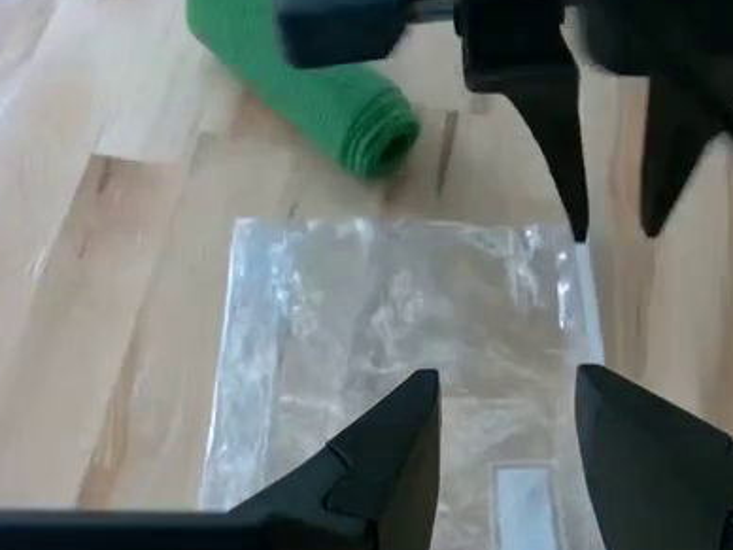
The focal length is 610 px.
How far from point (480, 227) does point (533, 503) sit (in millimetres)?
119

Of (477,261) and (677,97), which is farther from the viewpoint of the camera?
(477,261)

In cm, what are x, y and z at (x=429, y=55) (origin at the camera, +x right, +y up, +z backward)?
(3.2, 11.0, -30.7)

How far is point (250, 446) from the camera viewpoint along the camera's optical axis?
0.795ft

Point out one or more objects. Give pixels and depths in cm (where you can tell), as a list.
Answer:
- flat clear plastic bag (399, 369)
- bandage (314, 101): 26.2 cm

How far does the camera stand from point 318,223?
0.275 meters

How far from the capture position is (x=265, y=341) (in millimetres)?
258

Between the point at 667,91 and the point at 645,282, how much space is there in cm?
10.4

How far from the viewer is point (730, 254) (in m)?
0.260

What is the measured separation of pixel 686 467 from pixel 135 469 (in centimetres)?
22.2

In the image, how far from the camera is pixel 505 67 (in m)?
0.158

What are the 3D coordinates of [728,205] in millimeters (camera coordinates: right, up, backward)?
(172, 34, -269)

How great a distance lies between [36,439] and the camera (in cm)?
24.8

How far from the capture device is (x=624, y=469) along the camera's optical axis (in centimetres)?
7.7

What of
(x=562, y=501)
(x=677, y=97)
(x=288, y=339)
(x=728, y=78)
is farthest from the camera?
(x=288, y=339)

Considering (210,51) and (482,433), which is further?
(210,51)

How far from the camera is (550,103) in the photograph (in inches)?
6.60

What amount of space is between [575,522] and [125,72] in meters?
0.283
